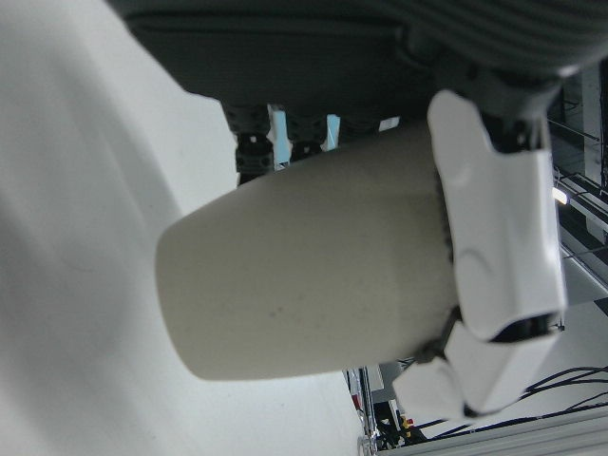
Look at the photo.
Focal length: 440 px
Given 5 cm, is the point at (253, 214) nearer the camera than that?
No
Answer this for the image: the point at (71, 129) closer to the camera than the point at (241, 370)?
No
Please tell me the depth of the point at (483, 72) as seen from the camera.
6.6 cm
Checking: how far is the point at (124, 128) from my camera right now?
22.3 cm
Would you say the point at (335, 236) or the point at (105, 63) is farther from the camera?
The point at (105, 63)
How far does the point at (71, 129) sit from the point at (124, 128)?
4.5 cm
